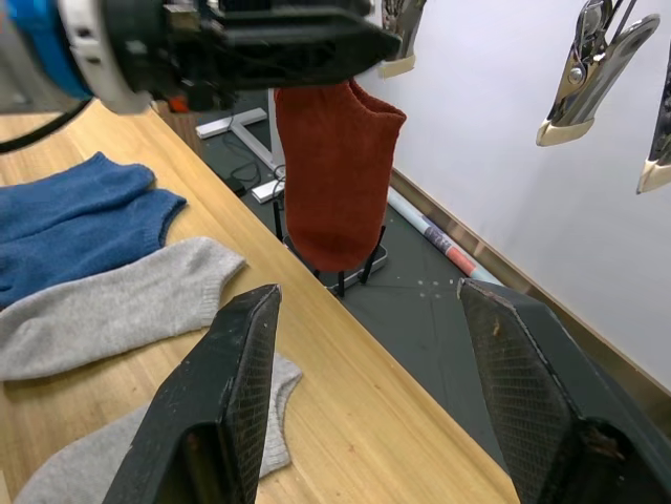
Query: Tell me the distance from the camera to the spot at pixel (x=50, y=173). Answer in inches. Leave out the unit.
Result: 18
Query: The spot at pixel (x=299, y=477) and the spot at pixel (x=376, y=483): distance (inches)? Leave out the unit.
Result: 2
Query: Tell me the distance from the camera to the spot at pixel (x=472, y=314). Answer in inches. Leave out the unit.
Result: 4
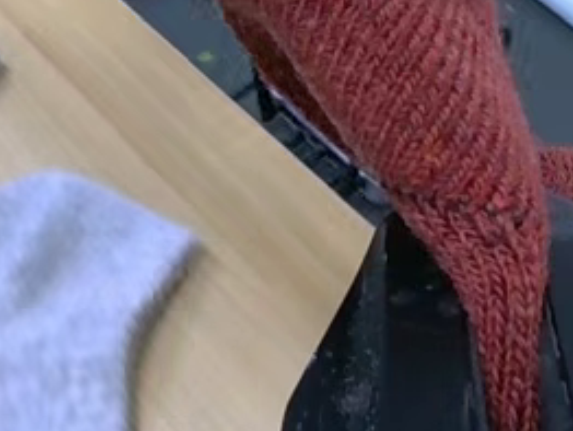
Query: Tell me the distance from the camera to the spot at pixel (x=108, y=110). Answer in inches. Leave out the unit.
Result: 12
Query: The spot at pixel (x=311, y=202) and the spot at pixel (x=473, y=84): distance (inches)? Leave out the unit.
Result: 8
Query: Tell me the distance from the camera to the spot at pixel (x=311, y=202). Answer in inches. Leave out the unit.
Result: 11
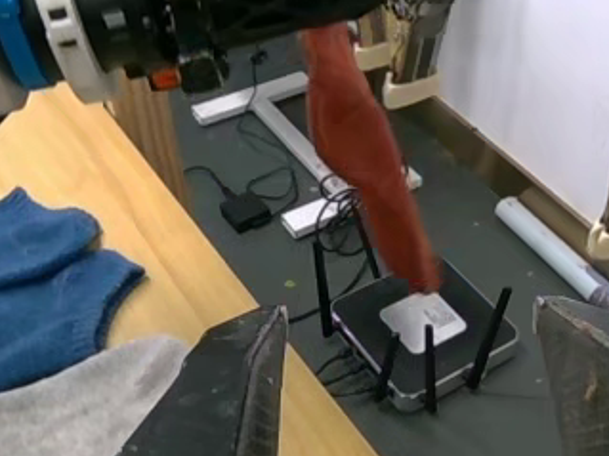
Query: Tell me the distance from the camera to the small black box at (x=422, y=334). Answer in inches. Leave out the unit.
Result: 46
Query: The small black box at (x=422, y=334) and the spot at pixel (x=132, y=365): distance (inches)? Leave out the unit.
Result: 32
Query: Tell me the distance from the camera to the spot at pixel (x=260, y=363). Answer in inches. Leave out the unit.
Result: 3
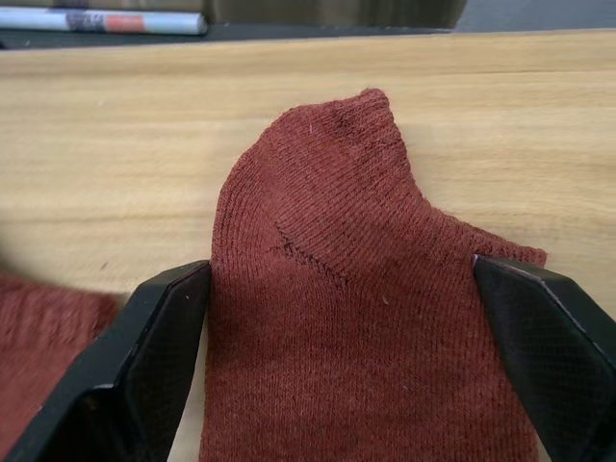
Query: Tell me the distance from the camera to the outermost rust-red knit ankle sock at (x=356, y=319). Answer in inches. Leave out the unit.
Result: 4
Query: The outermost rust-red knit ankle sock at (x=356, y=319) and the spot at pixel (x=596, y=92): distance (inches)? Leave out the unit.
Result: 5
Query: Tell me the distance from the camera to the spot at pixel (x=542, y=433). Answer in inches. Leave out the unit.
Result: 3
